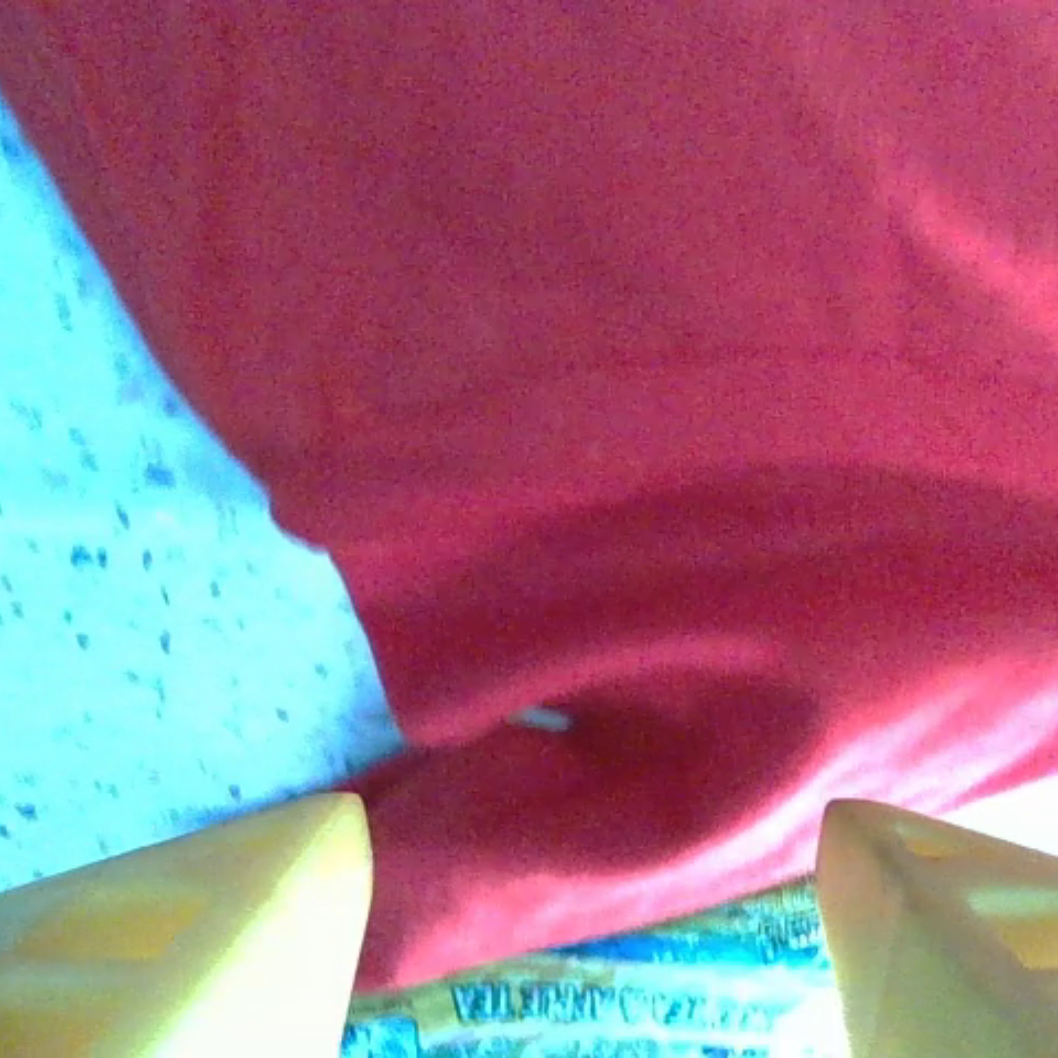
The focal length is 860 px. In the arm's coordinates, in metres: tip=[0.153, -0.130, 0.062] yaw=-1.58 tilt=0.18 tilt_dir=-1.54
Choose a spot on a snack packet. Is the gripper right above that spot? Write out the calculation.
Snack packet: at (602, 1008)
Spot straight below the gripper: (542, 622)
Offset right in the picture ≈ 0.007 m
Offset up in the picture ≈ -0.075 m
Picture right, in the arm's axes = (cos(yaw), sin(yaw)) = (cos(-1.58), sin(-1.58)) = (-0.009, -1.000)
Picture up, in the arm's axes = (-sin(yaw), cos(yaw)) = (1.000, -0.009)
Move = offset right · picture right + offset up · picture up = 0.007 · (-0.009, -1.000) + (-0.075) · (1.000, -0.009) = (-0.075, -0.006) m
Target = tip + move = (0.153, -0.130) + (-0.075, -0.006) = (0.078, -0.136) m
Length of the move = √((-0.075)² + (-0.006)²) = 0.075 m
Lined up (within 0.02 m)? 0.075 ≥ 0.02, so no
